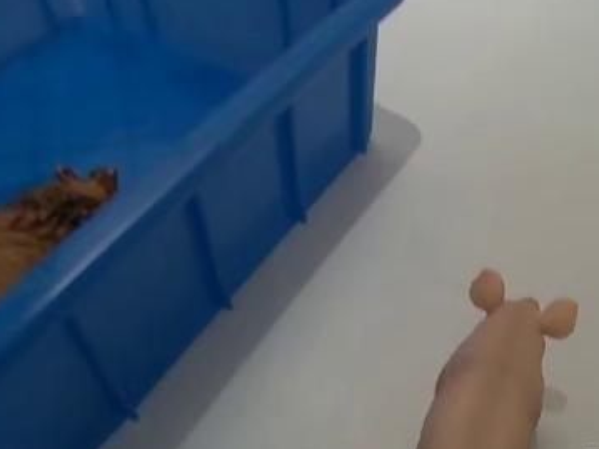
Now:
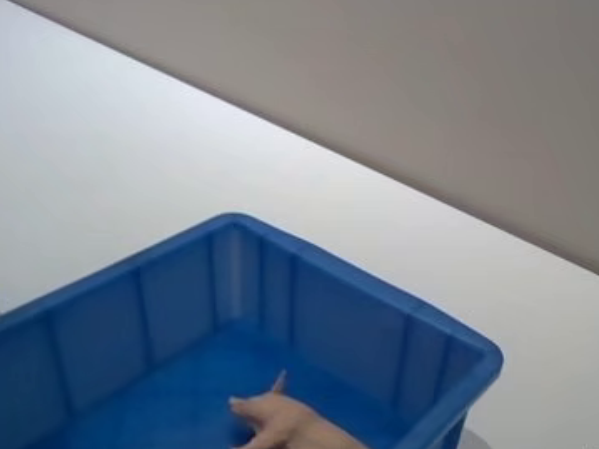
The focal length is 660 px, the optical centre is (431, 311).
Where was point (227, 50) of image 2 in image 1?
out of view
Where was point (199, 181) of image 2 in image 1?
out of view
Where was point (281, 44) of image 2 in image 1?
out of view
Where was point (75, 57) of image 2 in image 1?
out of view
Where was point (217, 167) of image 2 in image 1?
out of view
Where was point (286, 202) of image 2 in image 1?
out of view
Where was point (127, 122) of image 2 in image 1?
out of view
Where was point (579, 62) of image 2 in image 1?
out of view
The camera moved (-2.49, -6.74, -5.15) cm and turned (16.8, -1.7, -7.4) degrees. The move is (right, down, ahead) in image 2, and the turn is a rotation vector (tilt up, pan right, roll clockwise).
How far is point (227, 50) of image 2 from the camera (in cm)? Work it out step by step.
Same point in image 1: out of view, so can't triangulate
Depth by eye ≈ 63.2 cm
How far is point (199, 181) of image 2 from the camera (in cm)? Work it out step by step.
Same point in image 1: out of view, so can't triangulate
Depth by eye ≈ 52.6 cm
